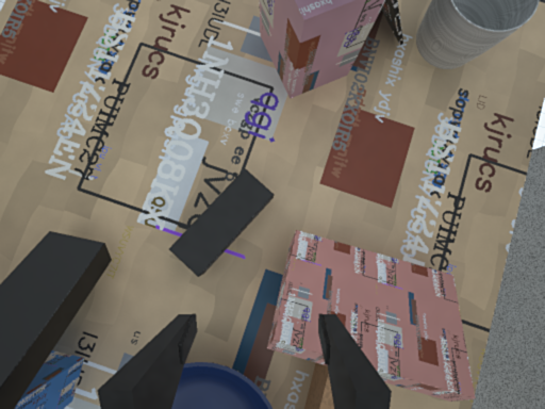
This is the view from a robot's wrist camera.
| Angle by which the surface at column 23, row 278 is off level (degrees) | 39 |
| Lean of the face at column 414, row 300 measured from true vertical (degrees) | 59 |
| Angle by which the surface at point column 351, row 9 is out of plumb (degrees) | 0 |
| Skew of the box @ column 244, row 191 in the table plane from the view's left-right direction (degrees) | 48 |
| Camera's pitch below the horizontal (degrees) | 83 |
